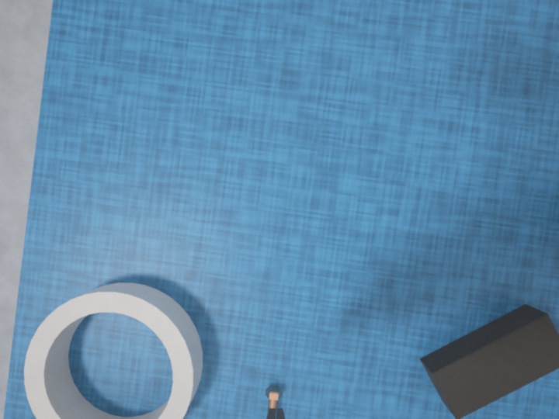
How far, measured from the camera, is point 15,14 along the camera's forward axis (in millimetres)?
951

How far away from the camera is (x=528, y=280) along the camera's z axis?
231 mm

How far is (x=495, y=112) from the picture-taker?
229mm

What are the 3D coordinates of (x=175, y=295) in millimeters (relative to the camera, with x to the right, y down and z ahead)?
(-67, 55, 237)

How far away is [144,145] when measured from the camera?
0.771 feet

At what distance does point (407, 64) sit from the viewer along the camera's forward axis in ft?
0.754

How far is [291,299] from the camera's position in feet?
0.771

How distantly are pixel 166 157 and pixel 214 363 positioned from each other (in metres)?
0.136

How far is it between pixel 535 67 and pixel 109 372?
0.330 metres

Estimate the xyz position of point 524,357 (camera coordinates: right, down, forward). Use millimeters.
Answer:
(140, 85, 211)

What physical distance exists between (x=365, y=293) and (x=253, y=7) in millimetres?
193

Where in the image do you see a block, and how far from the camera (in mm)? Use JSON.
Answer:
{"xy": [494, 360], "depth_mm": 212}

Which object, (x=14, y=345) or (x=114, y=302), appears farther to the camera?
(x=14, y=345)

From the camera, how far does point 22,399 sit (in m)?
0.241

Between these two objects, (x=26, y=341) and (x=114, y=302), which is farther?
(x=26, y=341)

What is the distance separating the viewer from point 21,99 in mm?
956

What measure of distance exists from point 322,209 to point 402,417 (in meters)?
0.142
